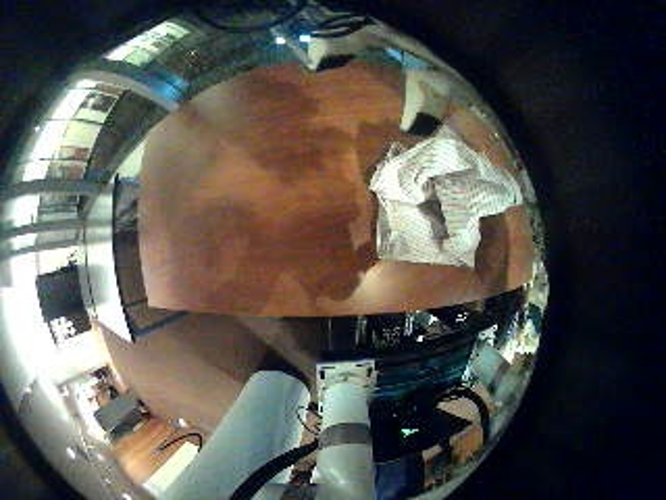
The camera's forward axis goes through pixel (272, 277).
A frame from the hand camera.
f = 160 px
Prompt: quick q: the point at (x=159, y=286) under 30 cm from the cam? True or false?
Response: false

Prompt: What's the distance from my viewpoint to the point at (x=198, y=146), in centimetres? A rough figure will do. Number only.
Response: 26

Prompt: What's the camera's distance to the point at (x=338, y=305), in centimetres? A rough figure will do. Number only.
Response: 23

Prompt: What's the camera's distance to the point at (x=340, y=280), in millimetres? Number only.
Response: 227

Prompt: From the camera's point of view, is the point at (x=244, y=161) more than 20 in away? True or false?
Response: false

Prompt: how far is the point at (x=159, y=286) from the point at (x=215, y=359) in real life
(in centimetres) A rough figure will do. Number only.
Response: 128

